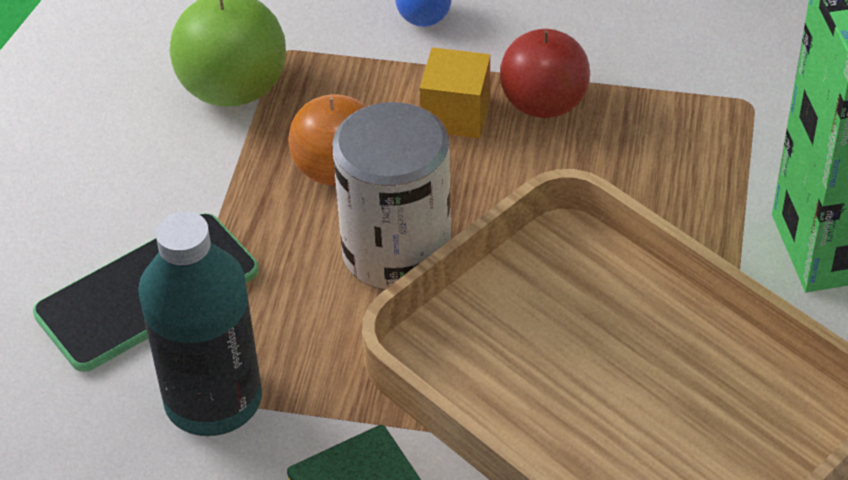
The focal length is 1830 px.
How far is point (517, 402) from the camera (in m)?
1.15
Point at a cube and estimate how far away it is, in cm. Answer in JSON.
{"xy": [457, 90], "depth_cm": 128.2}
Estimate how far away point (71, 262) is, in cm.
124.3
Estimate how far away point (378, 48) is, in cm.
137.8
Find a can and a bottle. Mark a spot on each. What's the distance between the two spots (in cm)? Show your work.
Can: pixel (391, 190), depth ≈ 114.1 cm
Bottle: pixel (200, 329), depth ≈ 106.5 cm
Offset across the image ≈ 13.8 cm
Depth offset = 114.1 - 106.5 = 7.6 cm
Distance = sqrt(offset across the image^2 + depth offset^2) = sqrt(13.8^2 + 7.6^2) = 15.8 cm
